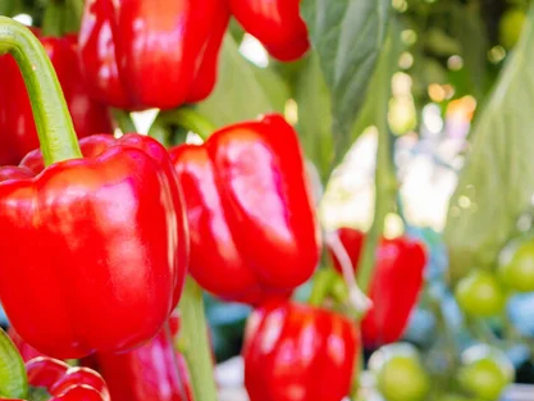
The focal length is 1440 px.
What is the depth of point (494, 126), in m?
0.810
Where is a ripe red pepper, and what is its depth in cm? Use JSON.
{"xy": [86, 245], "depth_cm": 54.4}
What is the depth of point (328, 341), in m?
0.808
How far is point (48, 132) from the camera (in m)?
0.541
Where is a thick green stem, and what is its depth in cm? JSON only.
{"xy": [37, 87], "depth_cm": 54.0}
